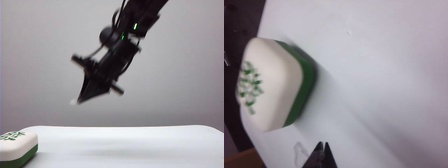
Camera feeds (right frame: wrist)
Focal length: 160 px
remaining stroke from fingertips to the mahjong at (x=273, y=84): 7.7 centimeters
the mahjong at (x=273, y=84) lateral displacement from the fingertips: 5.9 centimeters left
